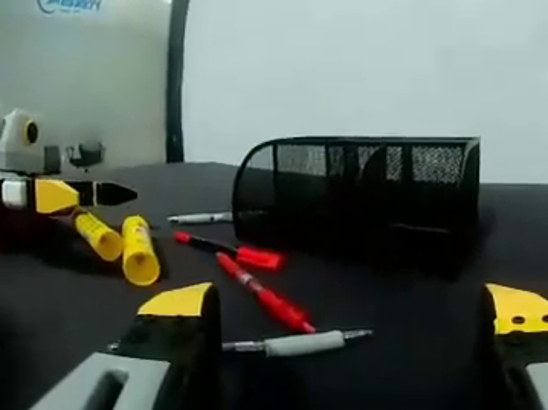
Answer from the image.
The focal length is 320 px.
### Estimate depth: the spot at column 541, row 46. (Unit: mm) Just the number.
366

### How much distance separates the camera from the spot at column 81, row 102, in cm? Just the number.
87.6

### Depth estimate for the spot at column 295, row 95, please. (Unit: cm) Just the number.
75.8

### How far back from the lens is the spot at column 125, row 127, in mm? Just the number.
1016

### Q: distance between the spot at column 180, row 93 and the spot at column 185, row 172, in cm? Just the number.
40.8

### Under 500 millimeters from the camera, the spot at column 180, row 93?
no

